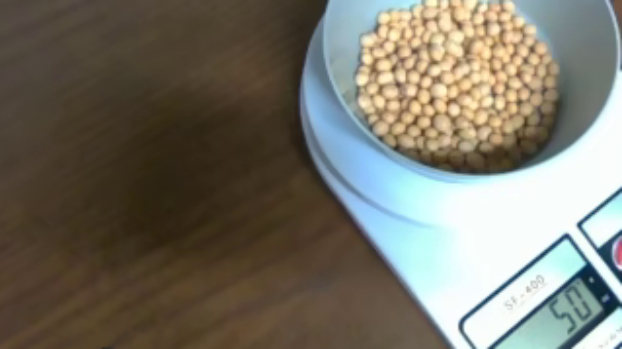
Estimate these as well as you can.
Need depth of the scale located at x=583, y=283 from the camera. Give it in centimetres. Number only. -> 27.2
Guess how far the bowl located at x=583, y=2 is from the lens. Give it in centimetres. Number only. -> 25.4
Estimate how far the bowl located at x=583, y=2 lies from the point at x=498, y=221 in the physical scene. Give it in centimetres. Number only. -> 10.3
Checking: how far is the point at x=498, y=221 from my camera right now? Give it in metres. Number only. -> 0.280
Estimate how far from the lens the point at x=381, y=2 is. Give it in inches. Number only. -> 11.3
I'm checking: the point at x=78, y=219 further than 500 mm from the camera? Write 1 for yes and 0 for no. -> 0
